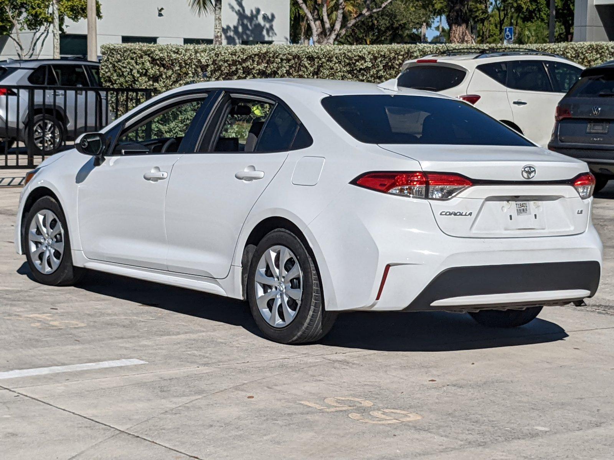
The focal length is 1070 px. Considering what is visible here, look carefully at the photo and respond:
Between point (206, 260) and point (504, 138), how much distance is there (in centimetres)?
196

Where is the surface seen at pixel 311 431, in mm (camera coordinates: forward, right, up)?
(4555, 19, -858)

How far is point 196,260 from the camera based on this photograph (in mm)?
6684

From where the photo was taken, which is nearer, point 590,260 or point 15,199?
point 590,260

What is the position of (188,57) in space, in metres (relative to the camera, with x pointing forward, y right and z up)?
(20.89, -2.31, 3.37)

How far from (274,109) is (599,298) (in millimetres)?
3030

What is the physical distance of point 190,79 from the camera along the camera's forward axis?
2109 centimetres

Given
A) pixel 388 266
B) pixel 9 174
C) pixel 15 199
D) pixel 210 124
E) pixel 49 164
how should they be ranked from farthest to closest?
pixel 9 174, pixel 15 199, pixel 49 164, pixel 210 124, pixel 388 266

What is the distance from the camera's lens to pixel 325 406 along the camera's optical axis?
4.95 m

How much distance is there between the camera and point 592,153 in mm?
12859

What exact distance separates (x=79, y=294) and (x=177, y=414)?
3.20 meters

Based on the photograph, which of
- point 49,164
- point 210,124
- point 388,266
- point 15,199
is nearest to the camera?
point 388,266

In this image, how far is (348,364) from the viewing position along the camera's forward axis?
5789 millimetres

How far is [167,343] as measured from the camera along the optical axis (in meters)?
6.24

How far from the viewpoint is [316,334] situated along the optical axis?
6.08m

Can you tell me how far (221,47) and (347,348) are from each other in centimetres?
1594

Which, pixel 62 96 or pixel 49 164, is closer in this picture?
pixel 49 164

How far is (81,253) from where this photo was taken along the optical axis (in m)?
7.62

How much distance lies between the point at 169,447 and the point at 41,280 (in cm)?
401

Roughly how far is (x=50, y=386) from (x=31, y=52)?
1536 inches

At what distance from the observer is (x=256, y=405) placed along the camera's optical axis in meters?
4.93

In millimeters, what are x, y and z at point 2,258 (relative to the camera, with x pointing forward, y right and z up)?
(9344, -2663, -253)

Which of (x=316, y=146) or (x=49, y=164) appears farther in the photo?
(x=49, y=164)
